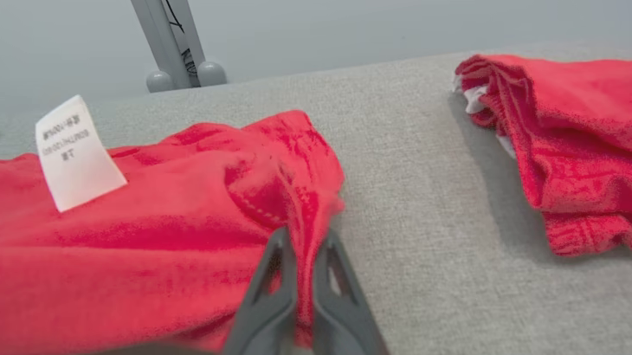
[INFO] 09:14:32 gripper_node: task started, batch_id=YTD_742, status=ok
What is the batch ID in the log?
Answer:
The batch ID is YTD_742.
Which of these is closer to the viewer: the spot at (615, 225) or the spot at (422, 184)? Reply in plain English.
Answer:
Of the spot at (422, 184) and the spot at (615, 225), the one nearer the lens is the spot at (615, 225).
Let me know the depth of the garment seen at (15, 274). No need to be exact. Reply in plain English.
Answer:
The camera is separated from the garment seen at (15, 274) by 121 mm.
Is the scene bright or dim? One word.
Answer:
Bright
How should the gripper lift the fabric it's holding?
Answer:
Pinch firmly and lift slowly.
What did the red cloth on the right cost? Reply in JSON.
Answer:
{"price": null, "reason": "can't tell from the photo"}
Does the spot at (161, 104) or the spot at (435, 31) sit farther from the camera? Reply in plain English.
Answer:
Ranking the spot at (161, 104) and the spot at (435, 31) by depth, the farther comes out as the spot at (435, 31).
